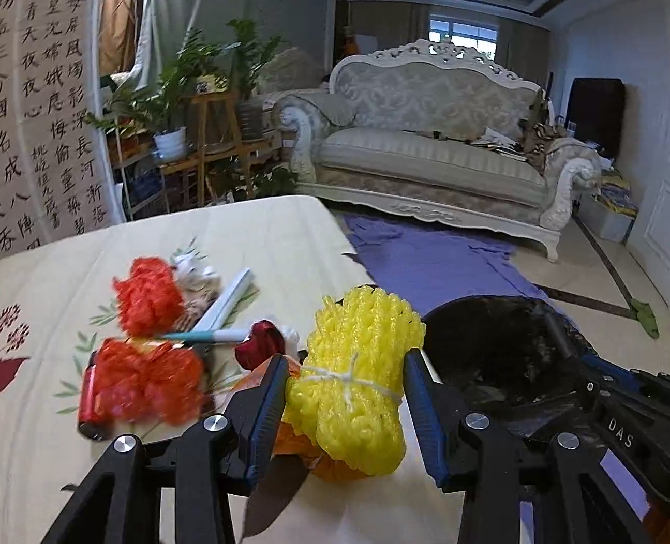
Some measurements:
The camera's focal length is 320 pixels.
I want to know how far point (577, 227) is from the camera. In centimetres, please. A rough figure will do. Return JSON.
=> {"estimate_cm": 201}
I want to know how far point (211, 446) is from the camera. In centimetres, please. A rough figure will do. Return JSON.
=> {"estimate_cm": 6}
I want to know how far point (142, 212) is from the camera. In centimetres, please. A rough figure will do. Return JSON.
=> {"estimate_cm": 142}
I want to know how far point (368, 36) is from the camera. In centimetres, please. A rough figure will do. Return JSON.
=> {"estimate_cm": 445}
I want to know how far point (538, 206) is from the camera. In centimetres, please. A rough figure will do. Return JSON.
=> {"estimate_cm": 144}
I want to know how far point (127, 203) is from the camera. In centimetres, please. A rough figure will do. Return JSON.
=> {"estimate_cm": 126}
